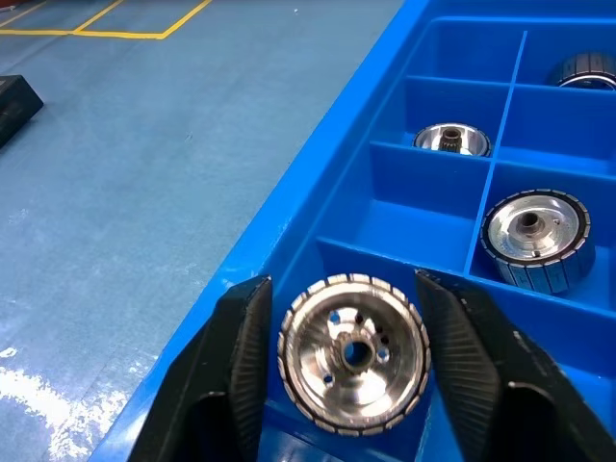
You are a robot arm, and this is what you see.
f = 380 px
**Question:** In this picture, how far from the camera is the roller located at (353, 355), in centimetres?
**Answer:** Approximately 10.5 cm.

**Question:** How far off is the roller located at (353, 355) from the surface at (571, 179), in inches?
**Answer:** Best guess: 4.8 in.

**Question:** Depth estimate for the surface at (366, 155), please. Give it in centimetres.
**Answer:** Maybe 17.7 cm.

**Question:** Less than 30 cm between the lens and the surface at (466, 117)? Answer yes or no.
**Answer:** yes

